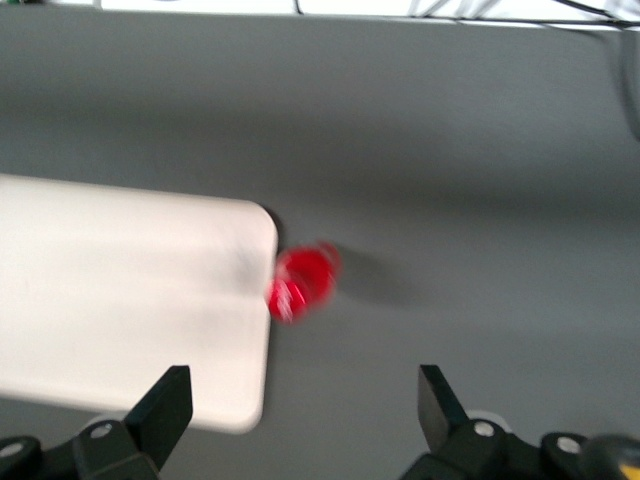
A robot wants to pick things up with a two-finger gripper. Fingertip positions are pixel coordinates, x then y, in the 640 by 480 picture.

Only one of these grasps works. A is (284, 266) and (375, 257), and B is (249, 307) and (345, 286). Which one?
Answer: B

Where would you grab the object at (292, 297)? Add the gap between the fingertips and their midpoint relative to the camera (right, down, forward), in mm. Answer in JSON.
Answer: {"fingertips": [[270, 243], [322, 328]], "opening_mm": 80, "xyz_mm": [-22, 36, 307]}

